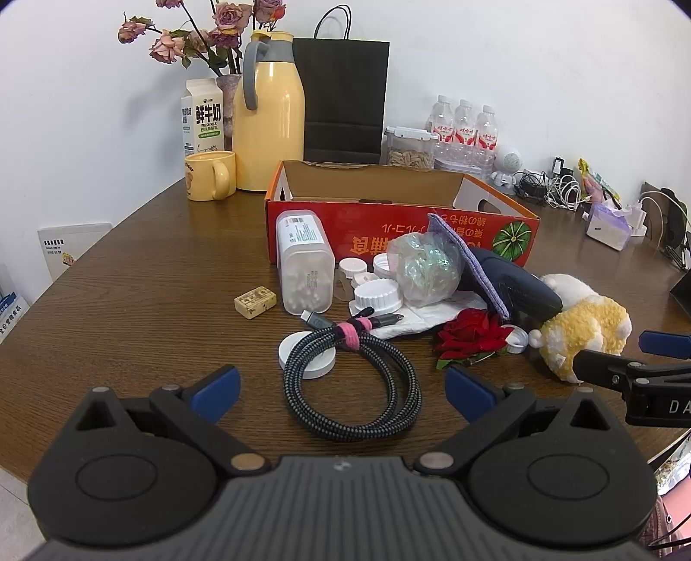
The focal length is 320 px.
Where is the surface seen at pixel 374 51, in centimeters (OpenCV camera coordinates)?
(6.5, -50.4, 54.7)

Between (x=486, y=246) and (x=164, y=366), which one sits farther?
(x=486, y=246)

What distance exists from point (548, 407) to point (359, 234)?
273mm

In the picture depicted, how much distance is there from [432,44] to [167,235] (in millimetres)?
753

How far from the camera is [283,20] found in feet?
1.899

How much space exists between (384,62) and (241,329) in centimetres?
62.2

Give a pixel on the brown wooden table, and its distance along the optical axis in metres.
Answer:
[151,281], 0.302 metres

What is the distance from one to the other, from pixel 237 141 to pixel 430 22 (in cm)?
57.9

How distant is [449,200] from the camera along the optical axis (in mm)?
558

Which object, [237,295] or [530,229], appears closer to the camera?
[237,295]

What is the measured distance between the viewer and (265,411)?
19.0 cm

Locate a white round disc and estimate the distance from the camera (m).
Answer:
(319, 365), 0.214 m

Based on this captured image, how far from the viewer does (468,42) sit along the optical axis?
24.02 inches

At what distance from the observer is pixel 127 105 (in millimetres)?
651

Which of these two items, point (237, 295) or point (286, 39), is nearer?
point (237, 295)

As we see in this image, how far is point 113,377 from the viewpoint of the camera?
191 millimetres

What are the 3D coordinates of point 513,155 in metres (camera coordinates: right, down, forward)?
(0.451, -0.354, 0.720)

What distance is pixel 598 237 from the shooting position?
0.538 meters

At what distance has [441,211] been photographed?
1.068 feet
